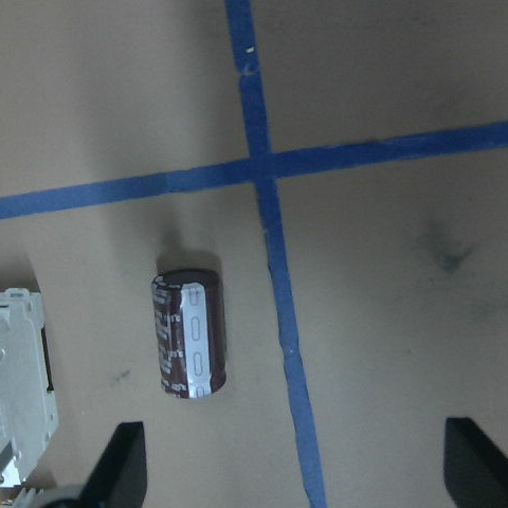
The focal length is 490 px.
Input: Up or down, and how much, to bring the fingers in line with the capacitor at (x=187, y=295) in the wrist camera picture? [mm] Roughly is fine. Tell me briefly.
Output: A correction of 36 millimetres up.
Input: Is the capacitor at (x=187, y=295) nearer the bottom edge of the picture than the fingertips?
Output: No.
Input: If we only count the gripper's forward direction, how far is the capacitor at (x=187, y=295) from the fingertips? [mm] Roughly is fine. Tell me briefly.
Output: Still 48 millimetres.
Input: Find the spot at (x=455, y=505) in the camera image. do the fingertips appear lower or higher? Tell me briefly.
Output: In the camera image, the fingertips appear higher than the spot at (x=455, y=505).
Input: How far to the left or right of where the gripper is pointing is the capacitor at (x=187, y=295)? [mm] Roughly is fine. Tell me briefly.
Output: That's 39 millimetres to the left.
